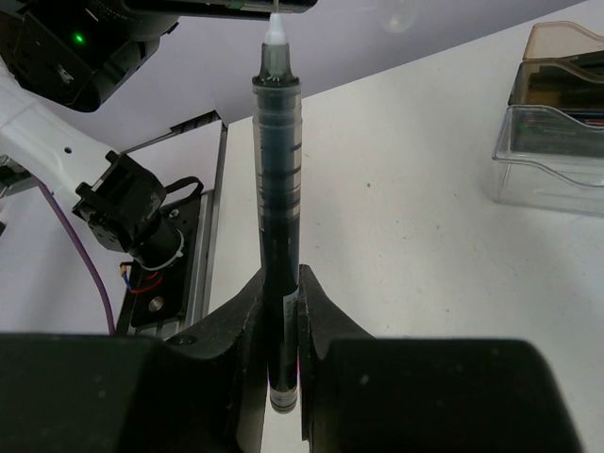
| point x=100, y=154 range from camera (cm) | 37 |
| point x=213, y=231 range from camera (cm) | 50 |
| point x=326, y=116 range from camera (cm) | 58 |
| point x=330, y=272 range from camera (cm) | 40 |
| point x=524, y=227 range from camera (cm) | 35 |
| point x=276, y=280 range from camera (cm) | 10 |
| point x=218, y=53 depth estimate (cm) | 62 |
